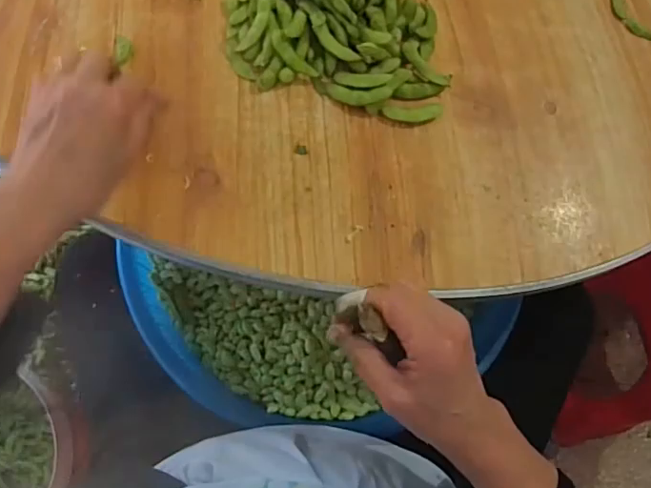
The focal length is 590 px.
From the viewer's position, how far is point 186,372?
0.535 m

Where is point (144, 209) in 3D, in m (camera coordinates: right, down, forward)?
(-0.132, -0.026, 0.414)

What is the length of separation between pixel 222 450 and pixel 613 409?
87.5cm

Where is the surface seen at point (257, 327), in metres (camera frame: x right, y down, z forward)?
(-0.067, 0.084, 0.580)

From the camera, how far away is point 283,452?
431 millimetres

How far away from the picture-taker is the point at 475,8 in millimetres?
500

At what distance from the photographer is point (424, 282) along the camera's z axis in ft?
1.376

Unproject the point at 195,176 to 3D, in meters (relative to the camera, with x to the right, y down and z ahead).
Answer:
(-0.095, -0.050, 0.425)

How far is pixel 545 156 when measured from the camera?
1.516 ft

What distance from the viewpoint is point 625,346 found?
3.970 ft

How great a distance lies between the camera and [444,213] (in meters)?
0.438

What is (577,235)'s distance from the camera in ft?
1.450

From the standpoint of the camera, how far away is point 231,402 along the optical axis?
540 millimetres
